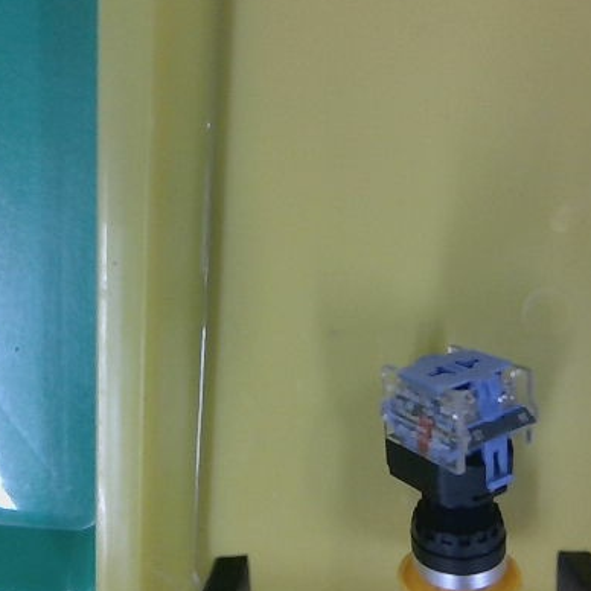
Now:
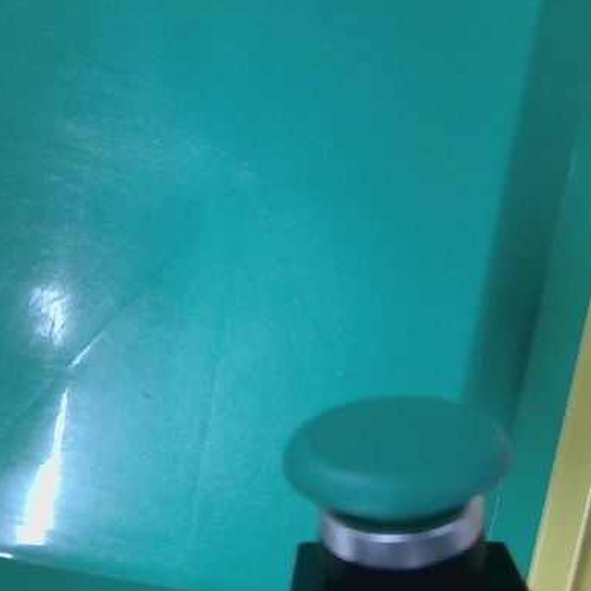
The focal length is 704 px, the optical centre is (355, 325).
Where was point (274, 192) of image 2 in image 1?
out of view
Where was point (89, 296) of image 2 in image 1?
out of view
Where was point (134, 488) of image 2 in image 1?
out of view
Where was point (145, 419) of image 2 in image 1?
out of view
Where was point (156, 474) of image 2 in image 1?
out of view
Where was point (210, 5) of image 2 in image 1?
out of view
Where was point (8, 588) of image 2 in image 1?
out of view
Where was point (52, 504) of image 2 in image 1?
out of view
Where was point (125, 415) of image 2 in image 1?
out of view
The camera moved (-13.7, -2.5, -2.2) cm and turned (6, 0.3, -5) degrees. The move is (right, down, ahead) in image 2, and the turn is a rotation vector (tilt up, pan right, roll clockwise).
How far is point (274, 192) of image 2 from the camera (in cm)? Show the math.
In image 1: out of view, so can't triangulate
Depth ≈ 23.6 cm
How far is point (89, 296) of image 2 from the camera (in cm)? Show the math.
In image 1: out of view, so can't triangulate
Depth ≈ 24.0 cm
